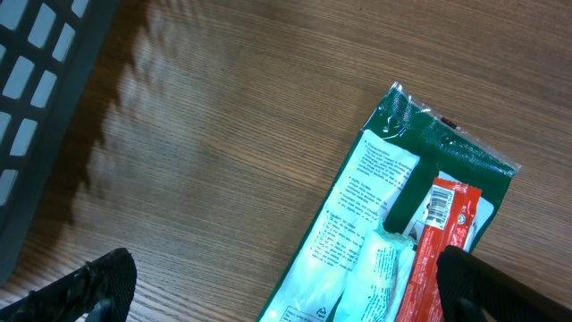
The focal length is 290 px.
Is the green pack at (412, 148) at a distance of less than 5 inches from the tips of the gripper fingers? True or false?
false

I need the distance between the fingertips and the red packet at (456, 196). [inches] Round it. Reply in plain English.
Around 7 inches to the red packet at (456, 196).

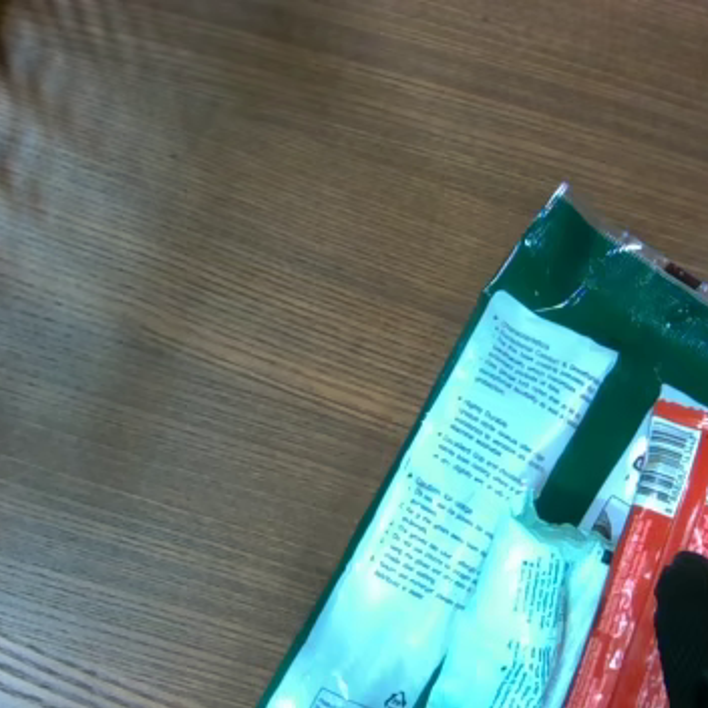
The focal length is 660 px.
Is the red packet at (702, 445) at a distance of less than 3.7 inches from the tips of the gripper fingers? True or false?
false

I need the distance between the fingertips and the green pack at (600, 332). [inches] Round it. Reply in plain English.
Around 8 inches to the green pack at (600, 332).

